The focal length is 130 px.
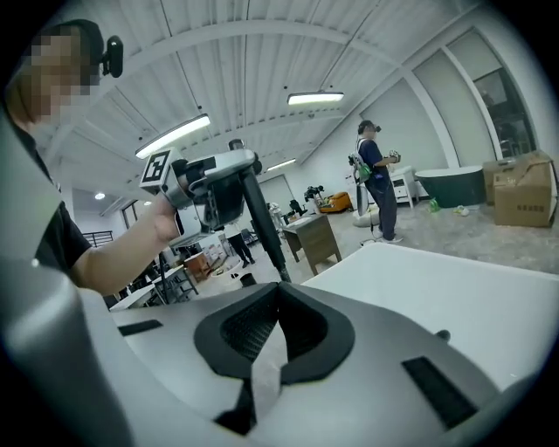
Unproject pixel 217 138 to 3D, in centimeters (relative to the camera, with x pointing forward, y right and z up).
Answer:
(223.7, -127.4, 159.9)

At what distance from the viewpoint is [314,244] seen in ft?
5.26

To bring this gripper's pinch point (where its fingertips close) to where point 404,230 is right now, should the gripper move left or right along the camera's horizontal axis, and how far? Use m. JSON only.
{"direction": "right", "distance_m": 1.896}

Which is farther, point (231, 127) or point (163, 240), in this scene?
point (231, 127)

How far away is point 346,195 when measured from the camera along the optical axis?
414.9cm

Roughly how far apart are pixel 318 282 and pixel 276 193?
4.60 meters

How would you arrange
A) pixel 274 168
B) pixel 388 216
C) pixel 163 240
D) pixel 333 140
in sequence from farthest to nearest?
pixel 274 168 > pixel 333 140 > pixel 388 216 > pixel 163 240

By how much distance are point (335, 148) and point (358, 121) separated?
118.9 centimetres

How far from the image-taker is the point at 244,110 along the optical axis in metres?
1.87

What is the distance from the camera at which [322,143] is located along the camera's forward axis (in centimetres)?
422.6

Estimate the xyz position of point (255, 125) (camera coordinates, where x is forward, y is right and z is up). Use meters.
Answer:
(2.370, -0.535, 1.930)

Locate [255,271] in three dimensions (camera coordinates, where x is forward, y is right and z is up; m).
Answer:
(2.667, -0.550, -1.096)

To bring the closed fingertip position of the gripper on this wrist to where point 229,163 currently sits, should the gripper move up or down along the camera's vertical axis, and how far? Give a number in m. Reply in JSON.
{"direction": "up", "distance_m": 0.132}

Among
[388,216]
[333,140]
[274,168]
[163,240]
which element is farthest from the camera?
[274,168]

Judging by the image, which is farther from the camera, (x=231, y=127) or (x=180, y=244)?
(x=231, y=127)

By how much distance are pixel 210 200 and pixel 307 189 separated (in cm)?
507.2

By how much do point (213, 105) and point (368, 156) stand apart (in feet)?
7.36

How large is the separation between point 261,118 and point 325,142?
2730 millimetres

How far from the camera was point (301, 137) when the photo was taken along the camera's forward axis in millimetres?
3831

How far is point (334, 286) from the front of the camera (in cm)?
78.1

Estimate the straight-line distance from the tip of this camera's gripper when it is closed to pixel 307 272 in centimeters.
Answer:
195.7

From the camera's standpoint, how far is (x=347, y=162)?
369.5cm

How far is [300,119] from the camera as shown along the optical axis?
254.6cm

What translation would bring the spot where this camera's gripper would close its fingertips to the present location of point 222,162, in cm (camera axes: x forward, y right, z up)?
(6.6, -7.7, 13.4)

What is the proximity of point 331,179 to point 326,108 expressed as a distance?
8.276 ft

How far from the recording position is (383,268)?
749 millimetres

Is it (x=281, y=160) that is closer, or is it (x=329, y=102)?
(x=329, y=102)
